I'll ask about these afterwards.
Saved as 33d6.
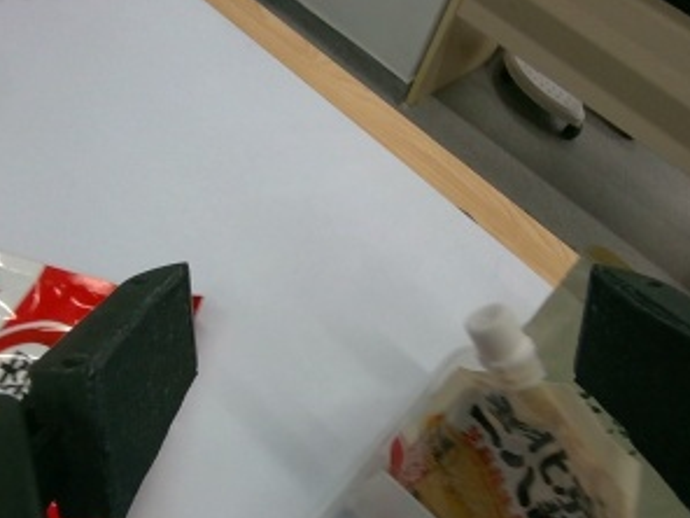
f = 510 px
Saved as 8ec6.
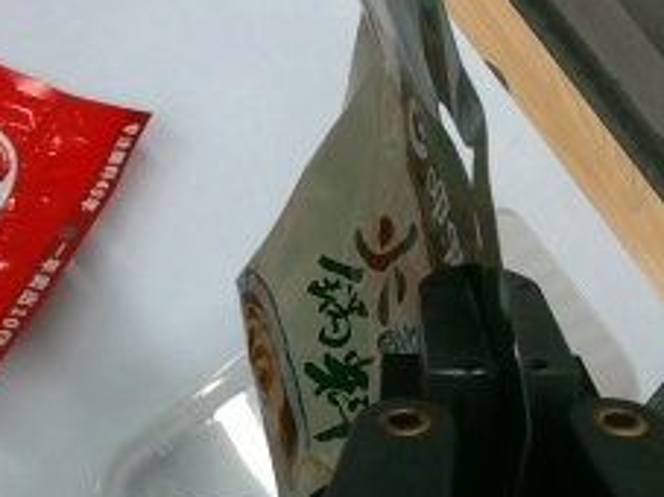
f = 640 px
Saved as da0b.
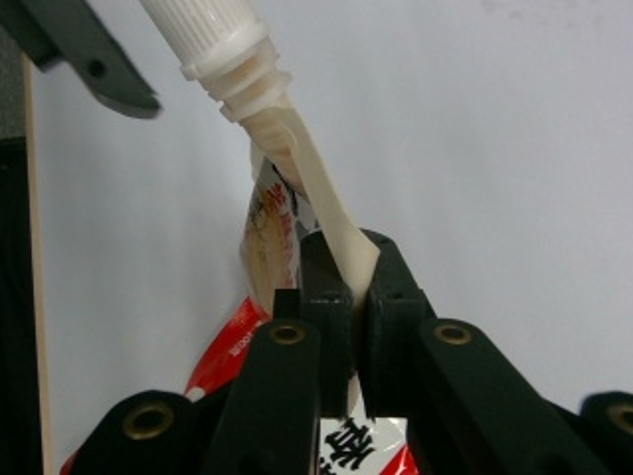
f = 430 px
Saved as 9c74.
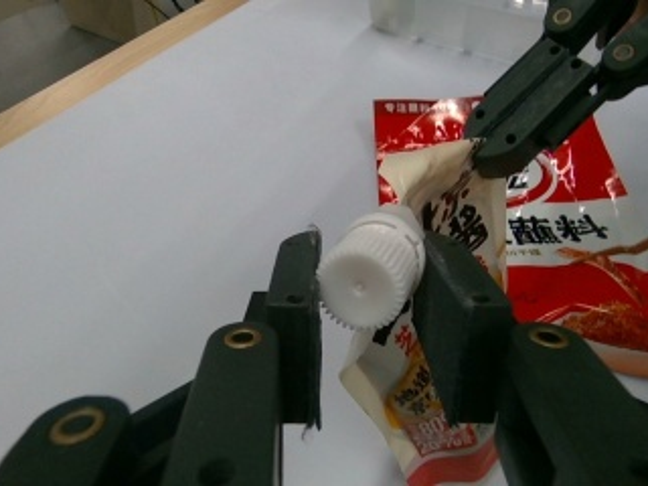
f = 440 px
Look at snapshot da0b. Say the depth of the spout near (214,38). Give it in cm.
It's roughly 6.2 cm from the lens.
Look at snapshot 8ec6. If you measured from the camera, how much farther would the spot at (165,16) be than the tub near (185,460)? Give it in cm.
The spot at (165,16) is 8.7 cm farther back.
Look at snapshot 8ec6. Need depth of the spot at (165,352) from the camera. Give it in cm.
Somewhere near 33.5 cm.
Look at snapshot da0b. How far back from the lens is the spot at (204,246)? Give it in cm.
Somewhere near 25.2 cm.
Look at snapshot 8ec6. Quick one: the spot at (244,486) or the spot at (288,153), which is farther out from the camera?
The more distant is the spot at (288,153).
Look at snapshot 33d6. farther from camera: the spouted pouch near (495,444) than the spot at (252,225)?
Nope.
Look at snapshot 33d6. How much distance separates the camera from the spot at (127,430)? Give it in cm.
I'd say 7.2 cm.
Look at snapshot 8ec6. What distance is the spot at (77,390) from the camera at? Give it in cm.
Around 31.6 cm.
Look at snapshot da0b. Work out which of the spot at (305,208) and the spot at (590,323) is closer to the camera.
The spot at (305,208) is closer.
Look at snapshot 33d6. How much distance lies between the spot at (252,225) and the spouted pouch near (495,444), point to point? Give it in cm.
Best guess: 23.5 cm.
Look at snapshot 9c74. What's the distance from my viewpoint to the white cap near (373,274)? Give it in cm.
Somewhere near 8.7 cm.
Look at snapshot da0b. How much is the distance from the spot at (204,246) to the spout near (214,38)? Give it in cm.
About 20.0 cm, straight-line.
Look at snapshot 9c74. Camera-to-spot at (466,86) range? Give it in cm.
I'd say 38.7 cm.
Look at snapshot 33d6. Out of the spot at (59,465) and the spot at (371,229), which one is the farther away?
the spot at (371,229)
